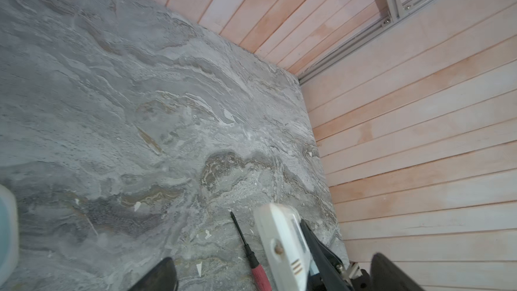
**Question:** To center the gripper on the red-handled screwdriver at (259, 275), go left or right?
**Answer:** left

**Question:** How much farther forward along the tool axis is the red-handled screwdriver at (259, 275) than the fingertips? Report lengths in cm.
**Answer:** 17.9

